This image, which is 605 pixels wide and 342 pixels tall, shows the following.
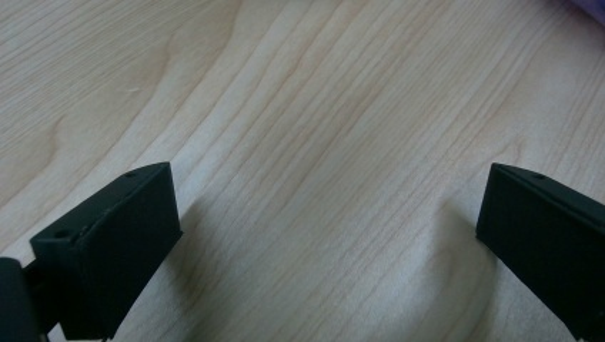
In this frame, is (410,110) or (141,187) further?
(410,110)

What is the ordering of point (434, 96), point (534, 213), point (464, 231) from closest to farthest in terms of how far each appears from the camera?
point (534, 213), point (464, 231), point (434, 96)

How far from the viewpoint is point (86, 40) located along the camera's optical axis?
0.130 metres

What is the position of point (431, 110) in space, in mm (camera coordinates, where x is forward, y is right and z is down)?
(116, 49, -23)

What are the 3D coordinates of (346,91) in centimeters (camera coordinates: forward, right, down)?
(12.0, 1.7, -3.1)

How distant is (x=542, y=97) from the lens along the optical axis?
0.119m

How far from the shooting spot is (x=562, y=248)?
0.063 meters

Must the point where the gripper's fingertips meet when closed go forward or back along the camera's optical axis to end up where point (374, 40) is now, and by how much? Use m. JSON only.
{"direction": "forward", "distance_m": 0.019}

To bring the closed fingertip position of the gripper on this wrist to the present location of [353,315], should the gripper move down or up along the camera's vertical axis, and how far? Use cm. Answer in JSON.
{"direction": "down", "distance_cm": 3.9}

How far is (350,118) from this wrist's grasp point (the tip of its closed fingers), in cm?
2.3

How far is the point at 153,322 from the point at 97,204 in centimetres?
4.3

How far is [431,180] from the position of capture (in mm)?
105

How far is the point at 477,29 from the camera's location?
134 mm

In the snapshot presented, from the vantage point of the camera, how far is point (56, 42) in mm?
130

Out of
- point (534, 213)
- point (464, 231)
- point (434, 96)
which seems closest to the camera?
point (534, 213)

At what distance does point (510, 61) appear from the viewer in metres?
0.126

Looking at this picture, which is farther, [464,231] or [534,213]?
[464,231]

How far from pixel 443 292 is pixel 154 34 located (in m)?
0.146

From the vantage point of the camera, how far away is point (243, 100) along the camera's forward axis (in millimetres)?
118

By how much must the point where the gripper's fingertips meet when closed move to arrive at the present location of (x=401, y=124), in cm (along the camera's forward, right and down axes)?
(0.2, 2.7, -1.9)

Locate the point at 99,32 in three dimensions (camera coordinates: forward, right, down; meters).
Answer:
(0.132, -0.087, -0.060)

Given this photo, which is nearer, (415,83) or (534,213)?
(534,213)

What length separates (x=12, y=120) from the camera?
11.4 centimetres

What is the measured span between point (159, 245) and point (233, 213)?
2.8cm

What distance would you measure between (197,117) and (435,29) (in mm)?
107

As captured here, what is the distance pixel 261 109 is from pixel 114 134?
0.177ft
